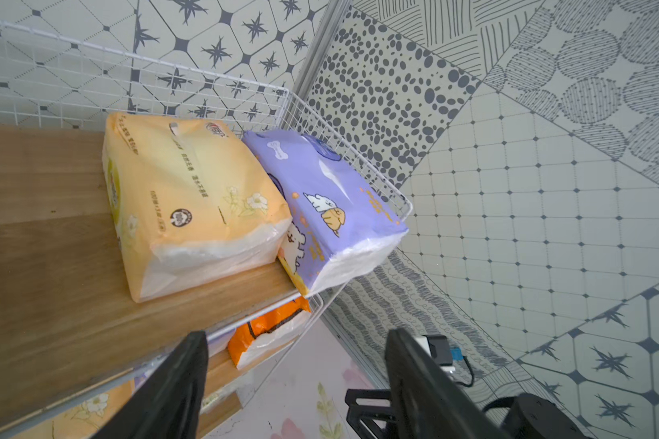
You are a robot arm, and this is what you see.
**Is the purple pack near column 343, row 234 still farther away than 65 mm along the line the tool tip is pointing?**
Yep.

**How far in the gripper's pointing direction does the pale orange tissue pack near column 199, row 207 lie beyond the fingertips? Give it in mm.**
76 mm.

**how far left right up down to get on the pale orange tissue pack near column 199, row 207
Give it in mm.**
58 mm left, then 9 mm up.

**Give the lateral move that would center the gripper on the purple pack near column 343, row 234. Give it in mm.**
31 mm right.

